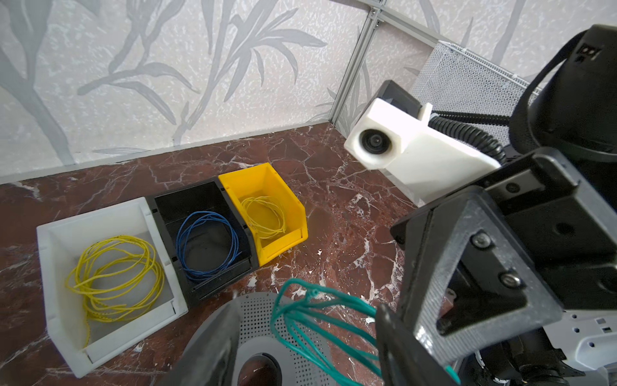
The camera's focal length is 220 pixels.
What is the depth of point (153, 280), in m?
0.350
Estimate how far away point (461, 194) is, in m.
0.122
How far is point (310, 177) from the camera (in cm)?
63.5
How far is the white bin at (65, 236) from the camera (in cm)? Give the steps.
True size ≈ 18.6 cm
Opposite edges: (77, 215), (128, 347)
Apparent size = √((128 − 77)² + (347 − 215)²) = 142 px
Depth = focal length × true size ÷ apparent size = 220 × 18.6 ÷ 142 = 28.8 cm
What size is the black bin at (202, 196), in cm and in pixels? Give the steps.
True size ≈ 18.2 cm
Opposite edges: (187, 186), (226, 286)
Apparent size = √((226 − 187)² + (286 − 186)²) = 107 px
